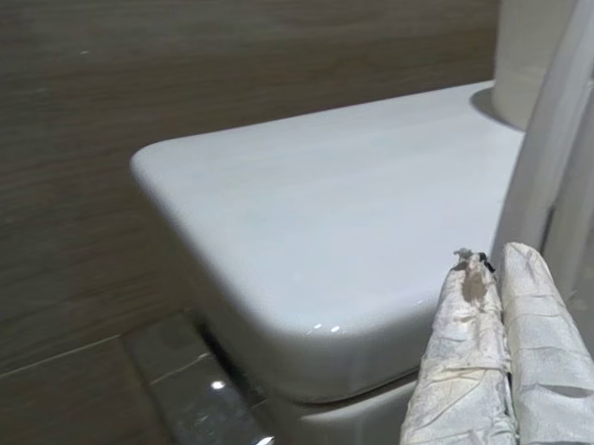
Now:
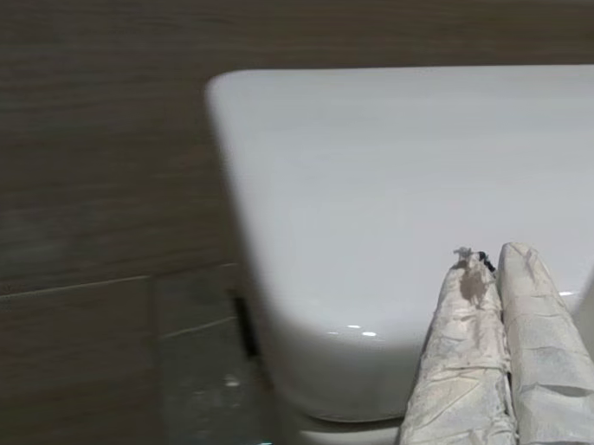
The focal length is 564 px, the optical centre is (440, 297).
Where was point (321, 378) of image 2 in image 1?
[326, 357]
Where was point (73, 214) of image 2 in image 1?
[4, 291]
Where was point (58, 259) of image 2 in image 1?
out of view
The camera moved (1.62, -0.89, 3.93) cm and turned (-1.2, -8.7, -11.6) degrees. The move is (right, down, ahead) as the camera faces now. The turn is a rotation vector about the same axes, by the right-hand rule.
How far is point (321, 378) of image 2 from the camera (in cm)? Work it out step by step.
In image 1: (326, 357)
Lens distortion: small
Corrected for the turn = (326, 357) rotated by (1.2, 8.7, 11.6) degrees = (404, 329)
Disparity in x = 404 - 321 = 83 px
Pixels from centre = 404 - 440 = -36 px
Depth = (focal length × move right - pixels from centre × move ahead) / disparity = (564 × 1.62 - (-36) × 3.93) / 83 = (913.68 - (-141.48)) / 83 = 1055.16 / 83 = 12.7 cm
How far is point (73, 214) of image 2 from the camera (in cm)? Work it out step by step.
In image 1: (4, 291)
Lens distortion: small
Corrected for the turn = (4, 291) rotated by (1.2, 8.7, 11.6) degrees = (136, 209)
Disparity in x = 136 - 73 = 63 px
Pixels from centre = 136 - 440 = -304 px
Depth = (focal length × move right - pixels from centre × move ahead) / disparity = (564 × 1.62 - (-304) × 3.93) / 63 = (913.68 - (-1194.72)) / 63 = 2108.4 / 63 = 33.5 cm
